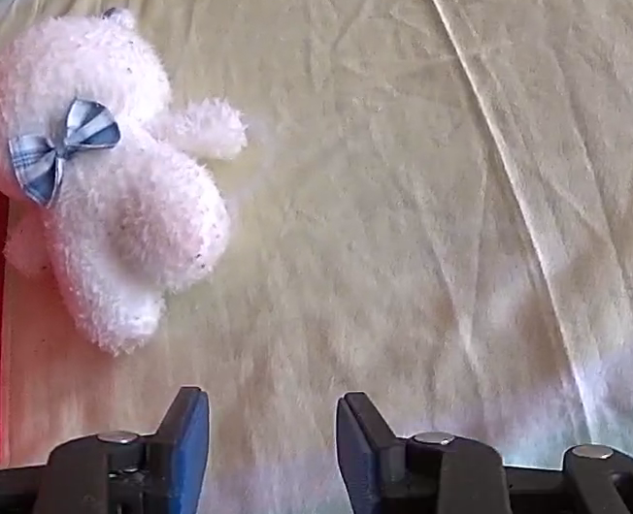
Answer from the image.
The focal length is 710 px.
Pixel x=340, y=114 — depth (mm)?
It's 255 millimeters away.
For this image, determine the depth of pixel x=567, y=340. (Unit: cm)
Estimated at 19.1 centimeters.
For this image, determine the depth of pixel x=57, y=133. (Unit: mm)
I'd estimate 240 millimeters.
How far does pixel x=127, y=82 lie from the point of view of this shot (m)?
0.247 meters or so.
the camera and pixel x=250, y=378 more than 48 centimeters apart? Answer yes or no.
no
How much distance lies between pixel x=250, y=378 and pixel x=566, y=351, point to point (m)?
It's about 0.099 meters.
